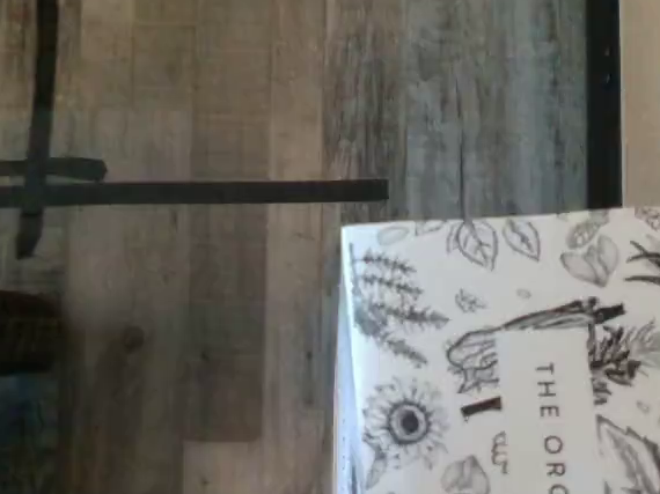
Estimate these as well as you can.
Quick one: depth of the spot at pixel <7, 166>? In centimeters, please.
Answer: 60.0
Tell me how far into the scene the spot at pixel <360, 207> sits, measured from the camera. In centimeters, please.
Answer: 59.4
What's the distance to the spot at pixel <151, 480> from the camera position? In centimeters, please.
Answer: 56.1
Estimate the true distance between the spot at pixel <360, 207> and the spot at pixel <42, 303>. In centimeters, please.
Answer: 26.3
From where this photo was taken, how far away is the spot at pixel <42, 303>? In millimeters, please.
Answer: 532
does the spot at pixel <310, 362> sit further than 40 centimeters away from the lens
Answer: yes
